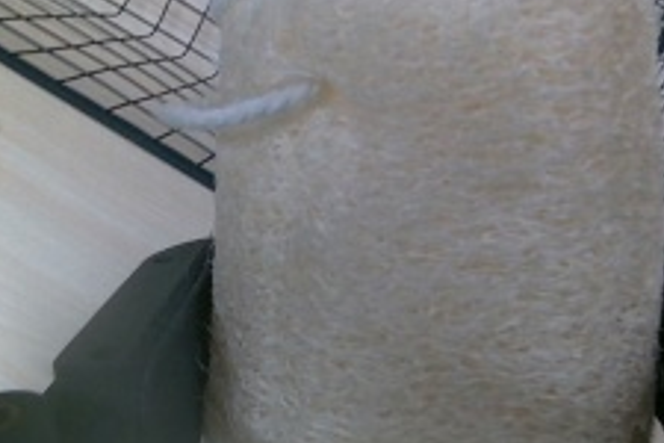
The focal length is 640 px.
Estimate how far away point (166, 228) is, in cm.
24.3
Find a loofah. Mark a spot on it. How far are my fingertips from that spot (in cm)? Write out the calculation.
Where the fingertips would meet: pixel (418, 279), depth ≈ 11.2 cm
Loofah: pixel (429, 276), depth ≈ 6.9 cm
Ahead = object depth - fingertip depth = 6.9 - 11.2 = -4.3 cm
Right of the fingertips ≈ -0.2 cm
Down from the fingertips ≈ -0.3 cm
Distance = √(ahead² + right² + down²) = √((-4.3)² + (-0.2)² + (-0.3)²) = 4.3 cm
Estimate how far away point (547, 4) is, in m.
0.063
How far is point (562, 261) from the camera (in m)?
0.069
